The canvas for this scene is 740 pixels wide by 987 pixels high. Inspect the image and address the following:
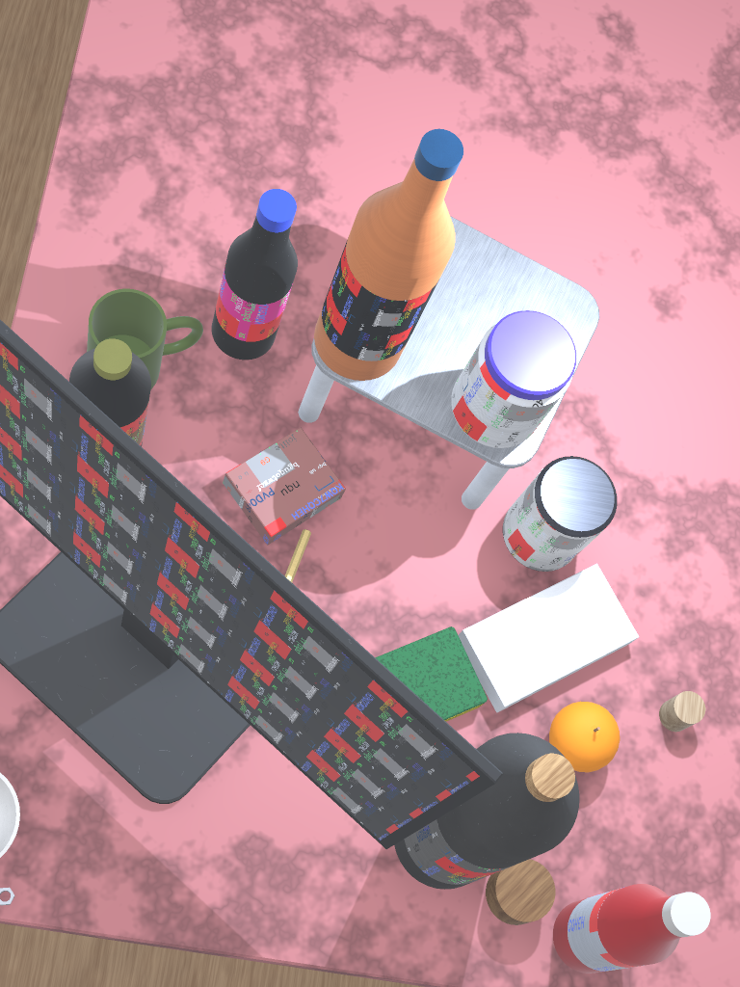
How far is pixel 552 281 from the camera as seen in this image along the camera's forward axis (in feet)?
4.513

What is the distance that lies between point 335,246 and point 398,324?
0.312 metres

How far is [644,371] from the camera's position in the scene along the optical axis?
1.518m

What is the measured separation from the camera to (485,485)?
137.6 cm

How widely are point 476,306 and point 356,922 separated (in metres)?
0.531

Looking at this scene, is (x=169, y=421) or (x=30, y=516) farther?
(x=169, y=421)

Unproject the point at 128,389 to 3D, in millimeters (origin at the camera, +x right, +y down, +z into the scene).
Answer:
(-194, -83, 1254)

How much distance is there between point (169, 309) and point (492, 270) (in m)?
0.304

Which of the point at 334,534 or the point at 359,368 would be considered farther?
the point at 334,534

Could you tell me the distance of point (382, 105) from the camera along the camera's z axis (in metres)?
1.562

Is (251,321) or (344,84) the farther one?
(344,84)

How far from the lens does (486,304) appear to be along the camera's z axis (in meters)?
1.355

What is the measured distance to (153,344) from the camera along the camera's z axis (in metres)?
1.406

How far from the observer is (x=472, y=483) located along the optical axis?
139.8cm

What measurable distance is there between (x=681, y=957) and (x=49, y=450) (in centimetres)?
70.1

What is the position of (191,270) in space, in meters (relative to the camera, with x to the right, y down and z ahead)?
(-0.167, -0.209, 1.460)

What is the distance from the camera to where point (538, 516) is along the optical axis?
1.336m
